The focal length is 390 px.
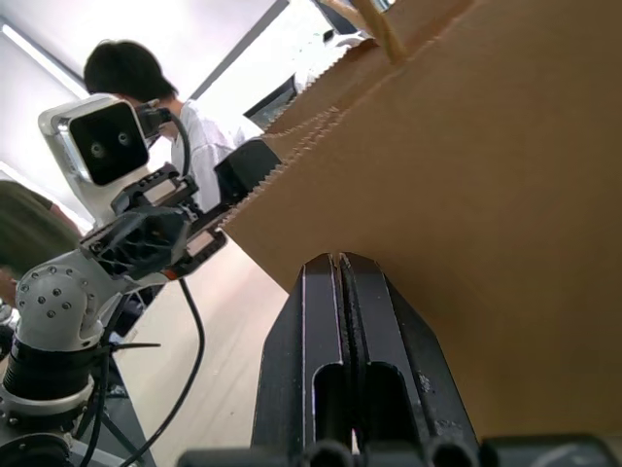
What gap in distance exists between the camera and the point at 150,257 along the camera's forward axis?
0.211 metres

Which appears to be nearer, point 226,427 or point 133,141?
point 133,141

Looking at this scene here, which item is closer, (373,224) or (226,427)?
(373,224)

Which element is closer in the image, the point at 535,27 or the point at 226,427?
the point at 535,27

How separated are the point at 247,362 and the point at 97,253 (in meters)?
0.180

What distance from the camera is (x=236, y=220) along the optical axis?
11.4 cm

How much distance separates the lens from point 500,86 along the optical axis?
7.8 cm

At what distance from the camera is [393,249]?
9.7 cm

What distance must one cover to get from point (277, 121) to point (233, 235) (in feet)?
0.231

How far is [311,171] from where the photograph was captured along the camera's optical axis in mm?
97

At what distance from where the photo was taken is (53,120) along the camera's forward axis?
0.671ft

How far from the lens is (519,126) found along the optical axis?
8.3cm

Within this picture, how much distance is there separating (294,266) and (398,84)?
55 mm

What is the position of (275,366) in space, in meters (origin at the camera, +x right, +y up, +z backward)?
(-0.005, -0.022, -0.064)

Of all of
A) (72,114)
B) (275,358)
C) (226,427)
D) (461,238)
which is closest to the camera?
(275,358)

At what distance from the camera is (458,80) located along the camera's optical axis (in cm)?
7.8

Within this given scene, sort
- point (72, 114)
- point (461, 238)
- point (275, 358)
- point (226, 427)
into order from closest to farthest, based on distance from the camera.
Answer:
point (275, 358) < point (461, 238) < point (72, 114) < point (226, 427)

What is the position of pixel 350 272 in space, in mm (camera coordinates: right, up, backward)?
(10, -9, -88)

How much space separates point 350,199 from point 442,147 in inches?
0.97

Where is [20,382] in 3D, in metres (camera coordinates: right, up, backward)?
(-0.194, -0.101, -0.258)

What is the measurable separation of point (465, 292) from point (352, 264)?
0.096 feet

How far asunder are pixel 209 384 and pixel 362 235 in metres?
0.333

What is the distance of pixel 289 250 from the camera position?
108 mm
